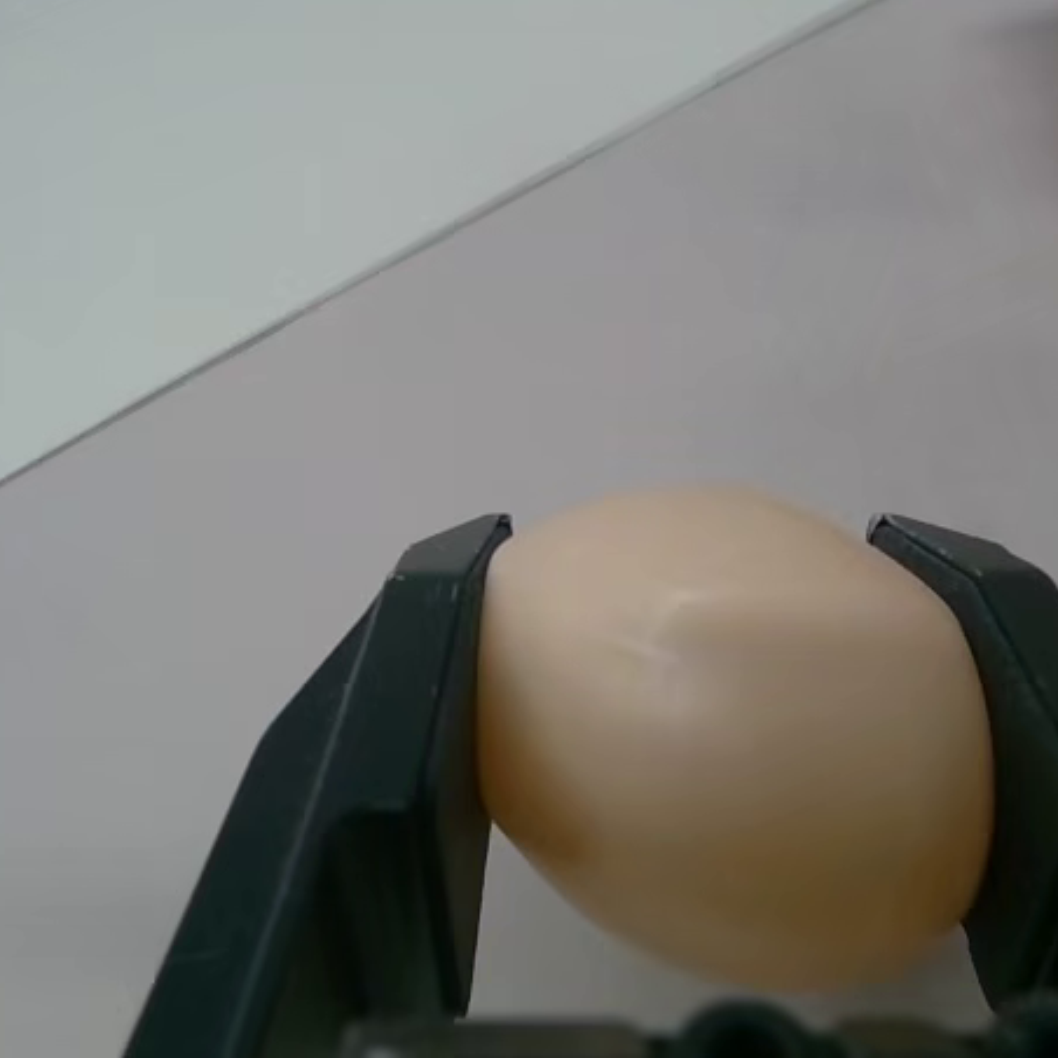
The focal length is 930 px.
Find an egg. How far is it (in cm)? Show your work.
Position in the image: (736, 724)
Edge pixels: (478, 739), (988, 739)
Apparent span = 988 - 478 = 510 px
Real span: about 3.9 cm
Depth = focal length * real span / apparent span = 930 * 3.9 / 510 = 7.1 cm
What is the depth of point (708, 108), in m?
0.173
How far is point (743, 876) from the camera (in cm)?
6.6
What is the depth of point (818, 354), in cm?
13.4
